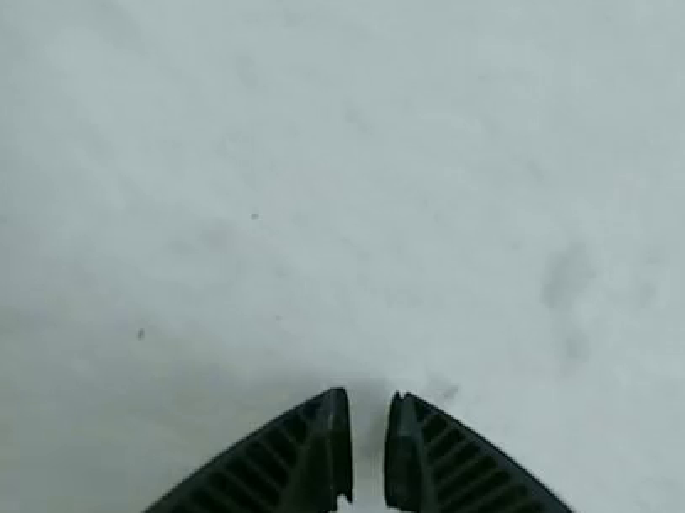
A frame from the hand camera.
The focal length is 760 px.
[INFO] estimated 3D distance, pixel (527, 349) to pixel (396, 185) (centimetres): 4
[INFO] the bare white desk seen at (371, 106) → pixel (29, 140) length (centimetres): 5
[INFO] estimated depth of pixel (419, 276) (centimetres): 12
[INFO] camera range to pixel (611, 194) (centimetres): 12
[INFO] distance from camera to the bare white desk seen at (371, 106) (centimetres): 12
[INFO] range to pixel (583, 4) (centimetres): 12
[INFO] estimated 3D distance, pixel (419, 276) to pixel (611, 194) (centimetres): 3
